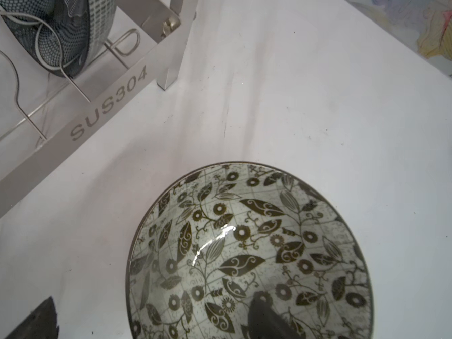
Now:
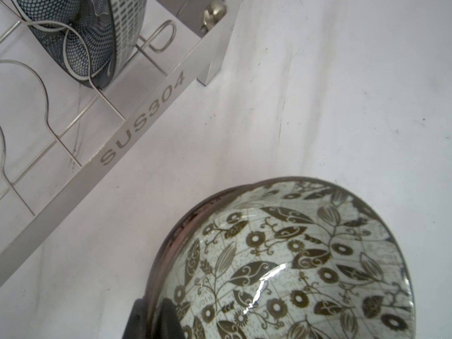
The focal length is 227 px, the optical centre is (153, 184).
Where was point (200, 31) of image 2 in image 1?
[159, 38]
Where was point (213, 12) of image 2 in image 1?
[170, 24]
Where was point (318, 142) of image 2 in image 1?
[254, 143]
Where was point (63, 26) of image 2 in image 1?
[37, 20]
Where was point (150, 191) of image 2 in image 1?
[113, 178]
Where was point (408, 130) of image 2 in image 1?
[316, 137]
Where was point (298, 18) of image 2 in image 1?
[237, 46]
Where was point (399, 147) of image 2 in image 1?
[311, 150]
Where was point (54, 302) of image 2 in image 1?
[10, 286]
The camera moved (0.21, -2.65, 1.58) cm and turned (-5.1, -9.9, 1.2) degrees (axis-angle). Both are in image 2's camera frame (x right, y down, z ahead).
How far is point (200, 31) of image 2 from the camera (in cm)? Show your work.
Same point in image 1: (159, 38)
Lens distortion: small, but non-square pixels can throw off triangulation
Depth by eye ≈ 13.5 cm
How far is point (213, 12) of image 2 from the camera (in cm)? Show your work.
Same point in image 1: (170, 24)
Lens distortion: small, but non-square pixels can throw off triangulation
Depth by eye ≈ 12.4 cm
